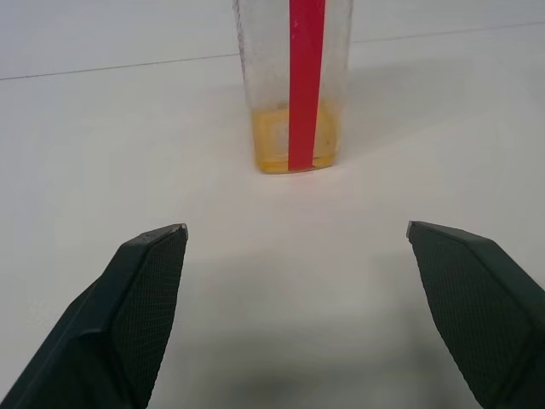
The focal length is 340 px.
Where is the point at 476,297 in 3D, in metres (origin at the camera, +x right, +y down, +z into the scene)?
(0.043, 0.020, 0.071)

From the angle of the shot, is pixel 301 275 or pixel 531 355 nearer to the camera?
pixel 531 355

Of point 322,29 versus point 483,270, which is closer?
point 483,270

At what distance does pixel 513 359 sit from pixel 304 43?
0.110 m

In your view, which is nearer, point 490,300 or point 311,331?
point 490,300

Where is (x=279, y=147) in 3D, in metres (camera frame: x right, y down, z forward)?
(0.003, -0.026, 0.151)

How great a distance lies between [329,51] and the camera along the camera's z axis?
125 mm

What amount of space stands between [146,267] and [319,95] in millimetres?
100

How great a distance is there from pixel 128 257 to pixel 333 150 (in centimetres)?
10.9

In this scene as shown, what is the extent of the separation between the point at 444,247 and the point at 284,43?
8.7 cm

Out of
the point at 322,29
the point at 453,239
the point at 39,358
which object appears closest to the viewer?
the point at 39,358

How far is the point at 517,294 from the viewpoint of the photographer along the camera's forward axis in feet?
0.202

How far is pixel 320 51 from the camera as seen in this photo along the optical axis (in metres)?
0.123

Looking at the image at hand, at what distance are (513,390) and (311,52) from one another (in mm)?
113

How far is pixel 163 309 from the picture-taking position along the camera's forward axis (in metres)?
0.080

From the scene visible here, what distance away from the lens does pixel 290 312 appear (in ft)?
0.351

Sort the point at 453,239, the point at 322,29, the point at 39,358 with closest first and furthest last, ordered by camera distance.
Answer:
the point at 39,358 < the point at 453,239 < the point at 322,29

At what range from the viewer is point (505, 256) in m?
0.072

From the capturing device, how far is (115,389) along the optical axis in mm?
63

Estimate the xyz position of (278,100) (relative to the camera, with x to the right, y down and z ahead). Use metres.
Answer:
(0.002, -0.043, 0.136)

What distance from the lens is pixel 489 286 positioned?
67 millimetres

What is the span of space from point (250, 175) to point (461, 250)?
10.1 centimetres

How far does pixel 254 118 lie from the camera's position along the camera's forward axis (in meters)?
0.144
